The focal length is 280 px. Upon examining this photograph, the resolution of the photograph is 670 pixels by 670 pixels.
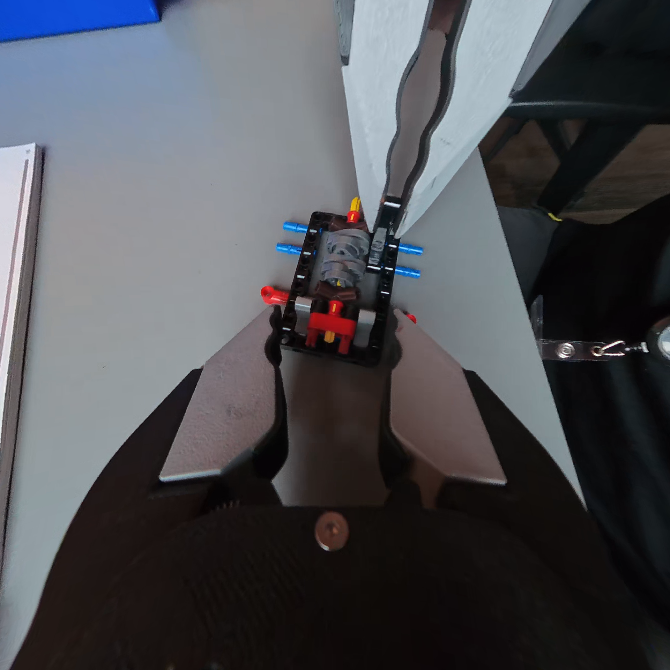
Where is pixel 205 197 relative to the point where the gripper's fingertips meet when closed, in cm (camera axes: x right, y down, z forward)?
(-8.5, -7.6, 3.3)

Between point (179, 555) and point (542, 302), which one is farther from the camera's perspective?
point (542, 302)

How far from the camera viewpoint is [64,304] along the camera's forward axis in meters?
0.162

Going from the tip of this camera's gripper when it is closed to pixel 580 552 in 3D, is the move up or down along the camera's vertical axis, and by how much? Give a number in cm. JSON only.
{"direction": "down", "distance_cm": 5.4}

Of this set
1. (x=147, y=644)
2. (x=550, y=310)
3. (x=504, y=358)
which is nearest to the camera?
(x=147, y=644)

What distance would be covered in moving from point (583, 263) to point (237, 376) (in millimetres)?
292

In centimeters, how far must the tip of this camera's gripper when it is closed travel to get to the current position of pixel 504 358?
10.0

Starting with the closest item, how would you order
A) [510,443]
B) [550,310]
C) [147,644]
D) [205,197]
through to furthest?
[147,644], [510,443], [205,197], [550,310]

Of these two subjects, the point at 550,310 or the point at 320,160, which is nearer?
the point at 320,160

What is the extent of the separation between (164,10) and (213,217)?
21.2cm

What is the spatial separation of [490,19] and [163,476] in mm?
162

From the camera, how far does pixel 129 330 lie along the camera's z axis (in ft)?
0.520

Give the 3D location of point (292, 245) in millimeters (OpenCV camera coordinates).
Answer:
(-26, -56, 176)

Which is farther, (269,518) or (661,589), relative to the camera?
(661,589)

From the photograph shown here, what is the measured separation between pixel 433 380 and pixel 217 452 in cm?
6.4

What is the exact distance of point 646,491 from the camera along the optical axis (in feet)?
0.570

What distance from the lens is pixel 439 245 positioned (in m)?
0.178

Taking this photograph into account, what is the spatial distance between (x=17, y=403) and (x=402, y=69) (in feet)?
0.765

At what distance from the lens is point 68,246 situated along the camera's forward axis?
0.172 m

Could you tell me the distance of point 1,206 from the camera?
0.571ft

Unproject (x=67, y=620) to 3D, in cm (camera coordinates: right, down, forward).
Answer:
(-4.1, 4.4, 4.3)

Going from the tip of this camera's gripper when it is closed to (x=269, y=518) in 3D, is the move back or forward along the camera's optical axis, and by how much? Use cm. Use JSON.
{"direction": "back", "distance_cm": 10.1}

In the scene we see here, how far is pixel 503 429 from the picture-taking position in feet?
0.238

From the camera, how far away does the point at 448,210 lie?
0.186 m

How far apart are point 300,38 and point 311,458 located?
31.5 centimetres

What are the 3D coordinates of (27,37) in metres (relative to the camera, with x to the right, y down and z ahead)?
(-0.240, -0.232, 0.219)

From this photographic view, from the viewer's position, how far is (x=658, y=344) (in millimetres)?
161
